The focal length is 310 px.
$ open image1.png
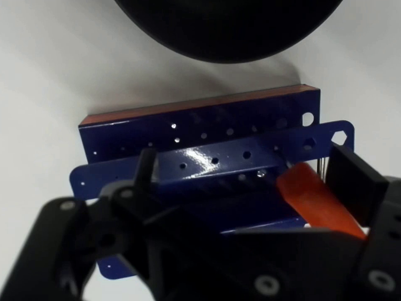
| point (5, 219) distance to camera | 30.2 cm. |
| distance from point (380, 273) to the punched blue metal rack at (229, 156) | 15.2 cm. |
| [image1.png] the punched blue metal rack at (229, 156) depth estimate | 22.0 cm. |
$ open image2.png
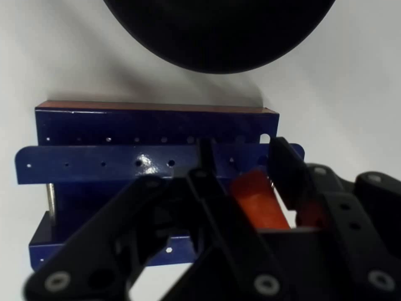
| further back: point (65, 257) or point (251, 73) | Point (251, 73). |
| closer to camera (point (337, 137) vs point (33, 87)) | Point (33, 87). |
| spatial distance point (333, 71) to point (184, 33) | 16.2 cm. |
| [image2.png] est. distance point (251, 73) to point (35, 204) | 24.3 cm. |
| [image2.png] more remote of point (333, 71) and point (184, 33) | Point (333, 71). |
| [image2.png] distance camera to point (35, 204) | 29.3 cm. |
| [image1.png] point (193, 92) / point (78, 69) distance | 10.5 cm. |
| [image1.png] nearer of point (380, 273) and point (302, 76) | Point (380, 273). |
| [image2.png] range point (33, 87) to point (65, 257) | 23.4 cm. |
